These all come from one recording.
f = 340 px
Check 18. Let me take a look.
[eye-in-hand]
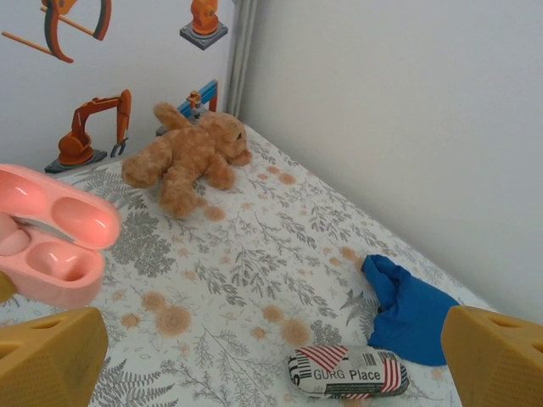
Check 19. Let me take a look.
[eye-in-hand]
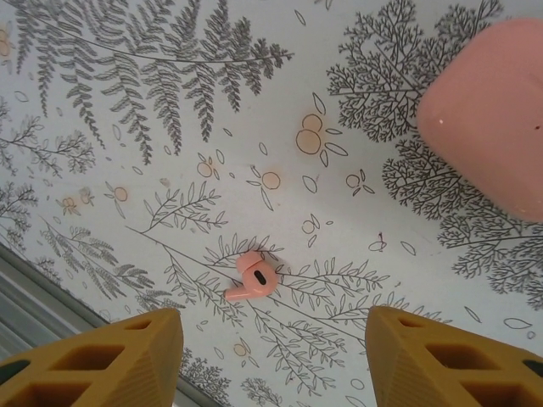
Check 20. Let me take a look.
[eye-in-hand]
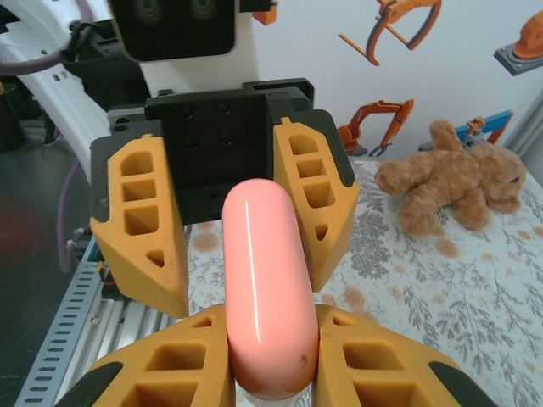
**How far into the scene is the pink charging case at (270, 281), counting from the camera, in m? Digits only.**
0.077

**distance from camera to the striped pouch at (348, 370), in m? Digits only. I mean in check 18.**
0.424

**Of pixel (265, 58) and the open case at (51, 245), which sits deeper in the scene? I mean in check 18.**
pixel (265, 58)

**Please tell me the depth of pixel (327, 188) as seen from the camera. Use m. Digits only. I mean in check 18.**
0.758

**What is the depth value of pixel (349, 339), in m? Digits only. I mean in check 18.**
0.492

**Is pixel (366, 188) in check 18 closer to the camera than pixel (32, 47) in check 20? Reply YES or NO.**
NO

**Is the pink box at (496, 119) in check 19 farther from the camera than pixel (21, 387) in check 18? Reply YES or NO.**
YES

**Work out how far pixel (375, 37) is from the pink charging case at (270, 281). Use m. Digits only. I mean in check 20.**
0.653

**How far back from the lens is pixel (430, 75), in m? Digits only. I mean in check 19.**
0.118

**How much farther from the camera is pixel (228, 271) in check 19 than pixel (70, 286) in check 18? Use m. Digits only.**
0.036

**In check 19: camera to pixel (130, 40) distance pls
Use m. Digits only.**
0.157

